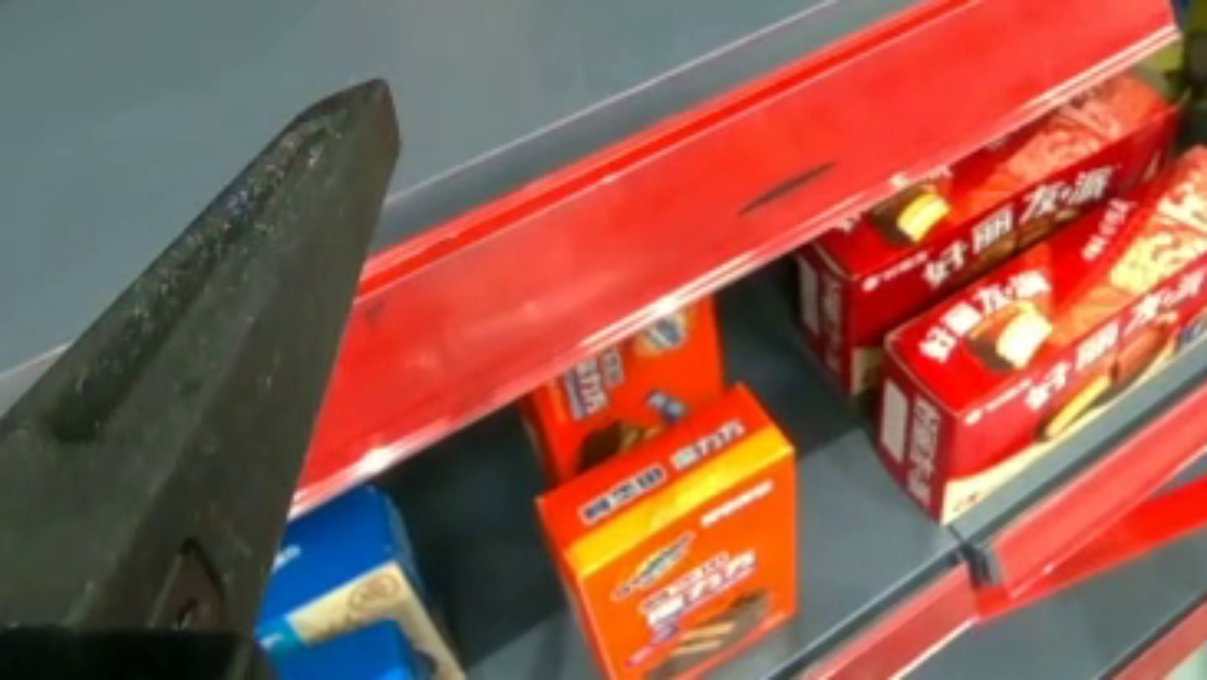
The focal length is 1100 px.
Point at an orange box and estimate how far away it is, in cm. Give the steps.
Location: (674, 519)
Edges: (577, 613), (793, 492)
Apparent span = √((793 − 577)² + (613 − 492)²) = 248 px
Physical span ≈ 10.1 cm
Depth = focal length × physical span / apparent span = 1100 × 10.1 / 248 = 44.8 cm
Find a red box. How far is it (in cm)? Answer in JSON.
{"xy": [1076, 321], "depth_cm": 54.4}
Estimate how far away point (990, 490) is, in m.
0.59
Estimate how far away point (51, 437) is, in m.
0.08
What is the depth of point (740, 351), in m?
0.66
